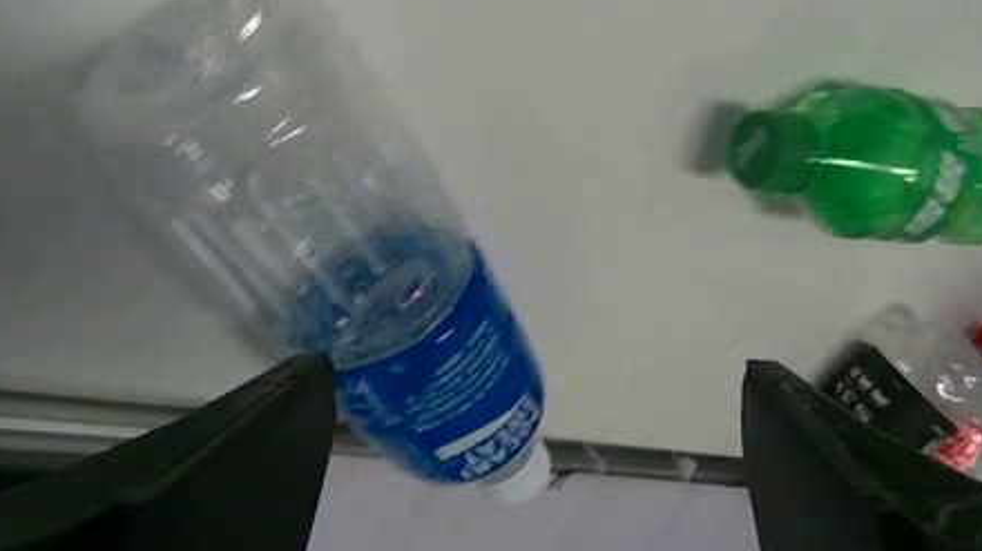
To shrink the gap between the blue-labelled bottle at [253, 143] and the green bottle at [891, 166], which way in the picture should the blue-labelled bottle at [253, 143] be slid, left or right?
right
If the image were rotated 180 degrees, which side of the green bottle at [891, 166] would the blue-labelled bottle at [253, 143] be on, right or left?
right
